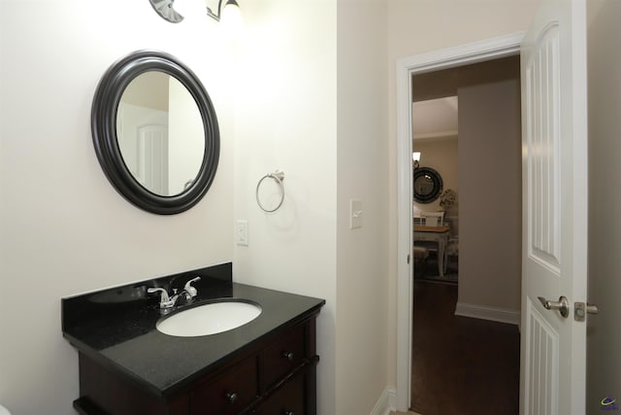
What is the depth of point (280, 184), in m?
1.419
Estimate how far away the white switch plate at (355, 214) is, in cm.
143.9
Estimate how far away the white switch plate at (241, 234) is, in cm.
157.2
